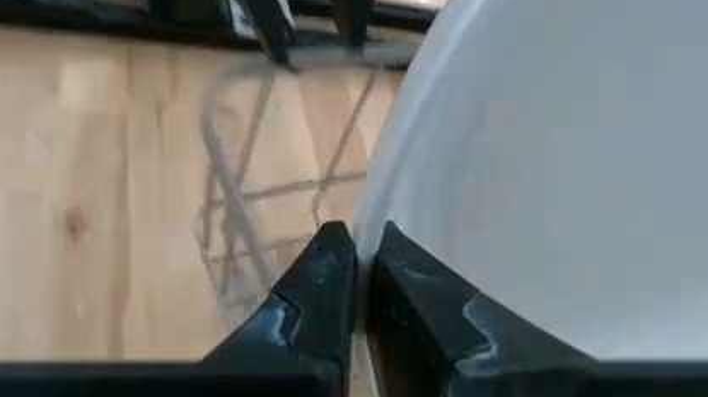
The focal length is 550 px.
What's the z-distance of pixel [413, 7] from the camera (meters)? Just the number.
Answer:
0.530
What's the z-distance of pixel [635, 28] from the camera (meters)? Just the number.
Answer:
0.117
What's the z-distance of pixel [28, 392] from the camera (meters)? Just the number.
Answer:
0.033
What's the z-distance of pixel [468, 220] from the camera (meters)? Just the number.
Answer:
0.128
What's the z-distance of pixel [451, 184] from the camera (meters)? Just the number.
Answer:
0.120
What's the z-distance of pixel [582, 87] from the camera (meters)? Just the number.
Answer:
0.121
